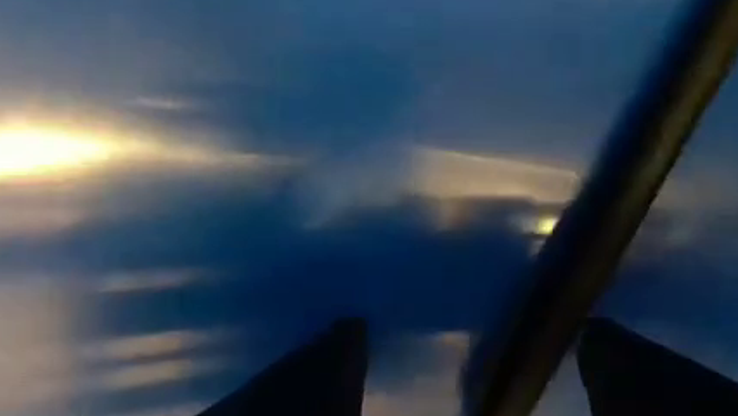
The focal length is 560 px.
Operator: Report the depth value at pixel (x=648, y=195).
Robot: approximately 10.0 cm
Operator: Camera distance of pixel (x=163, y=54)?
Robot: approximately 9.9 cm
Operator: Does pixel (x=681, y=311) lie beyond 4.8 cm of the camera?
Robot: yes
